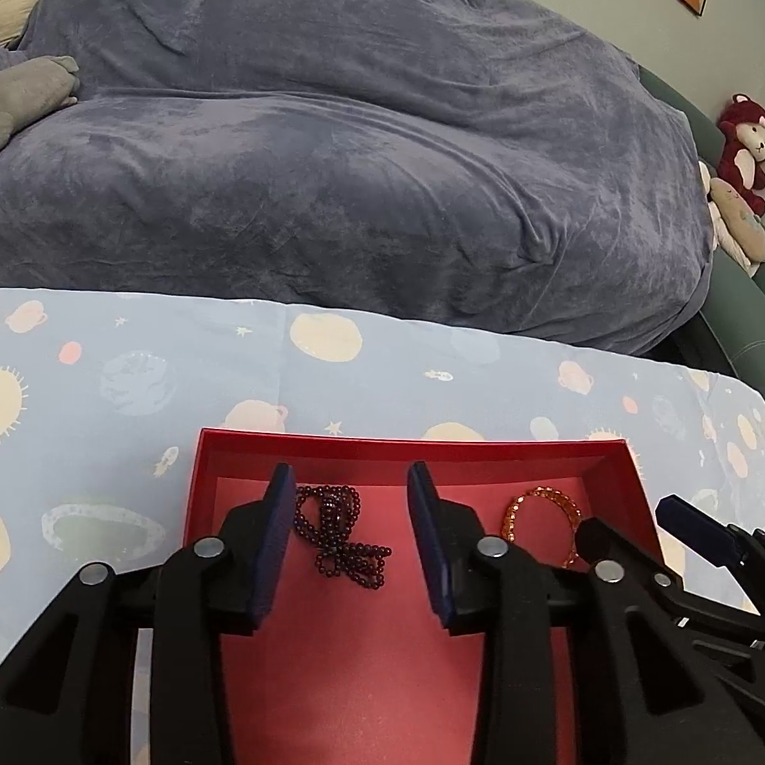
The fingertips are 7.5 cm off the table.
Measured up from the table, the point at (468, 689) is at 0.0 cm.
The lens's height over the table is 19.5 cm.
